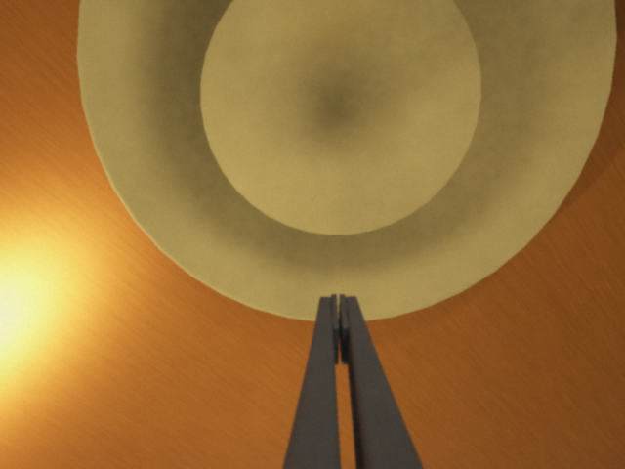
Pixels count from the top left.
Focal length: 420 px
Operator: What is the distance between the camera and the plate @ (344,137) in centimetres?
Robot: 23.9
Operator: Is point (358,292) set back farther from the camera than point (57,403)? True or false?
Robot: false
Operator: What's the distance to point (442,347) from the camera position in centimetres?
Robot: 31.6
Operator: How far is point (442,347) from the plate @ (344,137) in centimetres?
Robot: 17.8
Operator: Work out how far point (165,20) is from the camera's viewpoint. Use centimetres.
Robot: 20.8
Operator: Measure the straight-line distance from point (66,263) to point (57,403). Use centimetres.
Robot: 14.7
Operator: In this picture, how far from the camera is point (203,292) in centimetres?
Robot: 29.8
